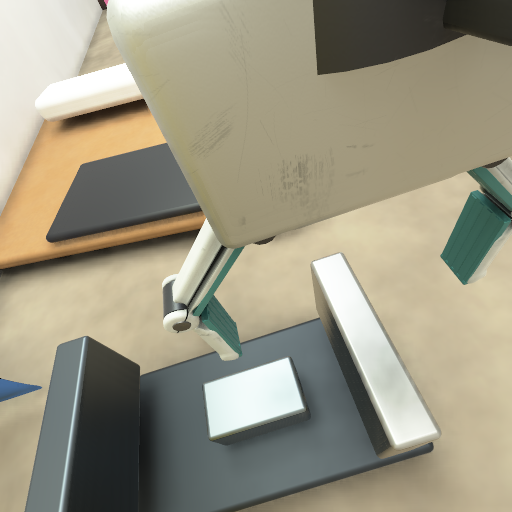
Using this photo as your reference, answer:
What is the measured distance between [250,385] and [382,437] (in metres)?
0.12

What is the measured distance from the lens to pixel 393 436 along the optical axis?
6.66 inches

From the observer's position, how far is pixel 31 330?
19.04 inches

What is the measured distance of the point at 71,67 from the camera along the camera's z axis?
1201mm

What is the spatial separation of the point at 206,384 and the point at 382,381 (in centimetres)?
16.4

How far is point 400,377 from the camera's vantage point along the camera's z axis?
185 millimetres

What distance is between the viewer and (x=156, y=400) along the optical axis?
0.33 meters

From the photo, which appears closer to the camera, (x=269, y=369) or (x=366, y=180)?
(x=366, y=180)

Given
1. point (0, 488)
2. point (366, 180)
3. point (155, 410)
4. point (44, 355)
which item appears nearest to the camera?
point (366, 180)

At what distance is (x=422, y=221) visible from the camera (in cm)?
44.1

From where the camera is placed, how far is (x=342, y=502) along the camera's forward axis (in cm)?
27.8

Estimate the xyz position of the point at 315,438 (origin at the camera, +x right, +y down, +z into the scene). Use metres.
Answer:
(0.056, 0.171, 0.280)

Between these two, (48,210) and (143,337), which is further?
(48,210)

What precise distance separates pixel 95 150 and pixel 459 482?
2.771 feet

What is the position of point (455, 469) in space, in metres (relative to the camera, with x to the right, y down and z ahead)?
(0.183, 0.196, 0.274)

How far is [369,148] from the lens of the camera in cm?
6.9

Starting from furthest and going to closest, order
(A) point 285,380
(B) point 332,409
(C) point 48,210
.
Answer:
(C) point 48,210
(B) point 332,409
(A) point 285,380

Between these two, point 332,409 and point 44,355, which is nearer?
point 332,409

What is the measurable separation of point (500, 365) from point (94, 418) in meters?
0.39

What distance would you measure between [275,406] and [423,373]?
17.8 cm

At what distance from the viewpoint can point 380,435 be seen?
0.619 ft

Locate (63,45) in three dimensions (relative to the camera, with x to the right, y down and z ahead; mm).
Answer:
(-769, -841, 1194)

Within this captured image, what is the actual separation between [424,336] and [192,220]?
14.34 inches
